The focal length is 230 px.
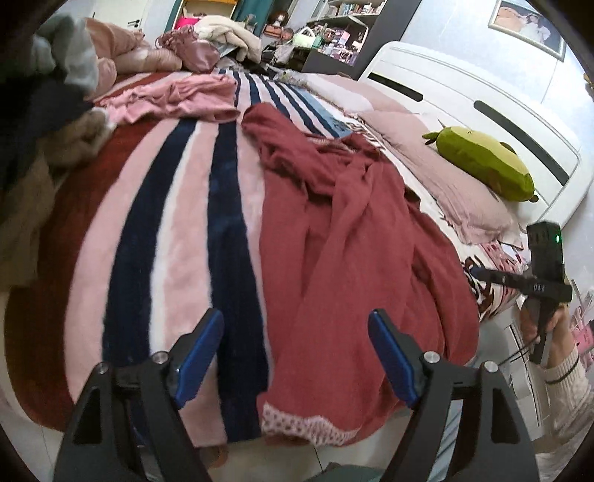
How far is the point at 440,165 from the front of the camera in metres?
0.498

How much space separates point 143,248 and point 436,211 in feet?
1.679

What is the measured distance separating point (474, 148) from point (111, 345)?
81.4 cm

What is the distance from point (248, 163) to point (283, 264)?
0.584 ft

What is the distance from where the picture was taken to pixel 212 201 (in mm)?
198

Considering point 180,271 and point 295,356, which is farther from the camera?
point 180,271

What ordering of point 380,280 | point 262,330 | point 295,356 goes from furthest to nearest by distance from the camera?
1. point 380,280
2. point 262,330
3. point 295,356

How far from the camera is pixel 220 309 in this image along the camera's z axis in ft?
0.444

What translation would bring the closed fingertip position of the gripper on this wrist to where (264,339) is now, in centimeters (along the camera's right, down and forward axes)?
(-2.0, 2.1, 0.4)

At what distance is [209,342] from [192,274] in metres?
0.065

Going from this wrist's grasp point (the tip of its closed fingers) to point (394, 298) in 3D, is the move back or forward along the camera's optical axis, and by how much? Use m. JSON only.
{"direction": "forward", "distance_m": 0.036}

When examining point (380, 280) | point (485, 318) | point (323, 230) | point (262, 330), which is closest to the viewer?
point (262, 330)

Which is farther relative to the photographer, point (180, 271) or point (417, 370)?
point (180, 271)

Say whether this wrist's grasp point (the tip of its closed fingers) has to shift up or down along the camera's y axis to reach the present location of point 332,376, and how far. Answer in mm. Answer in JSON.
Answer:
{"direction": "down", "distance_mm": 38}

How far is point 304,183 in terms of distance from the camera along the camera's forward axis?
22.5cm

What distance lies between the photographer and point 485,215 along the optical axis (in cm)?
40.6

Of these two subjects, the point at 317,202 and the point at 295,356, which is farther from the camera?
the point at 317,202

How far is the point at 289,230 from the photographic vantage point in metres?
0.172

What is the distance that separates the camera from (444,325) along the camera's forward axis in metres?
0.170

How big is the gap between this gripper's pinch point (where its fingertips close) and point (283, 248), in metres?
0.046

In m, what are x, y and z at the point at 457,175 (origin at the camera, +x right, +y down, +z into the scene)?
(0.422, -0.198, 0.468)

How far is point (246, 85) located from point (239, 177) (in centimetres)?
73.0

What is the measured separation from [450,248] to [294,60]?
171.4cm

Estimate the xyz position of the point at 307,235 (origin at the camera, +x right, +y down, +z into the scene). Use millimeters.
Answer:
(9, -13, 193)

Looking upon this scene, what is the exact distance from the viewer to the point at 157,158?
21.1 centimetres

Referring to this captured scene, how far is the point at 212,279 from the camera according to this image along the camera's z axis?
5.74 inches

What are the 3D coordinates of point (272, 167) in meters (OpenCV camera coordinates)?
(-0.026, -0.090, 0.233)
